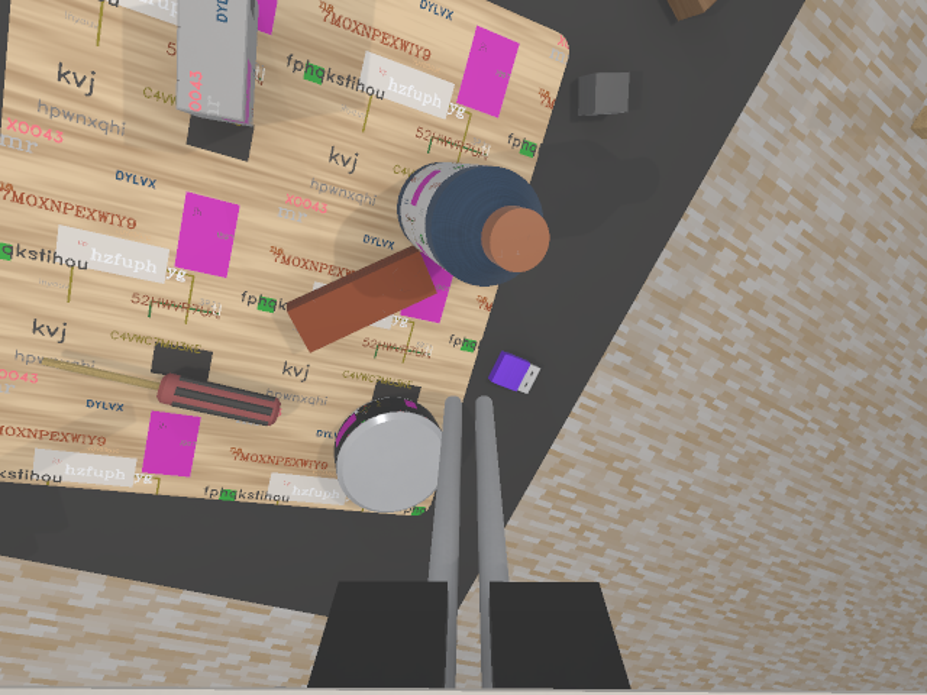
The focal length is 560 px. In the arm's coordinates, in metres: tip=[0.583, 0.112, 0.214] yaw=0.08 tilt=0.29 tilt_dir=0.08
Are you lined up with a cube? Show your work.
Cube: at (603, 93)
Spot straight below the gripper: (354, 245)
Offset right in the picture ≈ 0.170 m
Offset up in the picture ≈ 0.099 m
Picture right, in the arm's axes = (cos(yaw), sin(yaw)) = (cos(0.08), sin(0.08)) = (0.997, 0.080)
Picture up, in the arm's axes = (-sin(yaw), cos(yaw)) = (-0.080, 0.997)
Move = offset right × picture right + offset up × picture up = 0.170 × (0.997, 0.080) + 0.099 × (-0.080, 0.997) = (0.162, 0.112) m
Goal = tip + move = (0.583, 0.112) + (0.162, 0.112) = (0.745, 0.224) m
Distance to move = √(0.162² + 0.112²) = 0.197 m
Lined up (within 0.02 m)? 0.197 ≥ 0.02, so no
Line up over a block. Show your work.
Block: at (361, 298)
Spot straight below the gripper: (354, 245)
Offset right in the picture ≈ -0.001 m
Offset up in the picture ≈ -0.032 m
Picture right, in the arm's axes = (cos(yaw), sin(yaw)) = (cos(0.08), sin(0.08)) = (0.997, 0.080)
Picture up, in the arm's axes = (-sin(yaw), cos(yaw)) = (-0.080, 0.997)
Move = offset right × picture right + offset up × picture up = -0.001 × (0.997, 0.080) + (-0.032) × (-0.080, 0.997) = (0.002, -0.032) m
Goal = tip + move = (0.583, 0.112) + (0.002, -0.032) = (0.585, 0.080) m
Distance to move = √(0.002² + (-0.032)²) = 0.032 m
Lined up already (within 0.02 m)? 0.032 ≥ 0.02, so no
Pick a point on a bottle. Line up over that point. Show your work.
Bottle: at (474, 220)
Spot straight below the gripper: (354, 245)
Offset right in the picture ≈ 0.046 m
Offset up in the picture ≈ 0.029 m
Picture right, in the arm's axes = (cos(yaw), sin(yaw)) = (cos(0.08), sin(0.08)) = (0.997, 0.080)
Picture up, in the arm's axes = (-sin(yaw), cos(yaw)) = (-0.080, 0.997)
Move = offset right × picture right + offset up × picture up = 0.046 × (0.997, 0.080) + 0.029 × (-0.080, 0.997) = (0.044, 0.033) m
Goal = tip + move = (0.583, 0.112) + (0.044, 0.033) = (0.627, 0.145) m
Distance to move = √(0.044² + 0.033²) = 0.055 m
Lined up already (within 0.02 m)? 0.055 ≥ 0.02, so no
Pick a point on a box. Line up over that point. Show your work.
Box: at (216, 58)
Spot straight below the gripper: (354, 245)
Offset right in the picture ≈ -0.067 m
Offset up in the picture ≈ 0.104 m
Picture right, in the arm's axes = (cos(yaw), sin(yaw)) = (cos(0.08), sin(0.08)) = (0.997, 0.080)
Picture up, in the arm's axes = (-sin(yaw), cos(yaw)) = (-0.080, 0.997)
Move = offset right × picture right + offset up × picture up = -0.067 × (0.997, 0.080) + 0.104 × (-0.080, 0.997) = (-0.075, 0.098) m
Goal = tip + move = (0.583, 0.112) + (-0.075, 0.098) = (0.508, 0.210) m
Distance to move = √((-0.075)² + 0.098²) = 0.123 m
Lined up already (within 0.02 m)? 0.123 ≥ 0.02, so no
